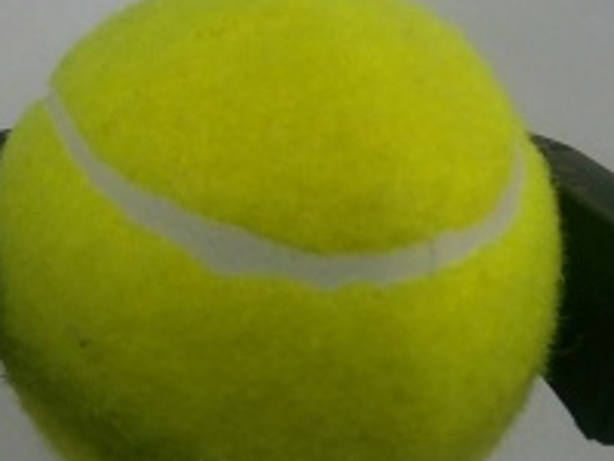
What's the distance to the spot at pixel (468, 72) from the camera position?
7.6 centimetres
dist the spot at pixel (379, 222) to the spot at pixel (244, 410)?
2.1 centimetres
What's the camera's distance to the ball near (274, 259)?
6.2 centimetres
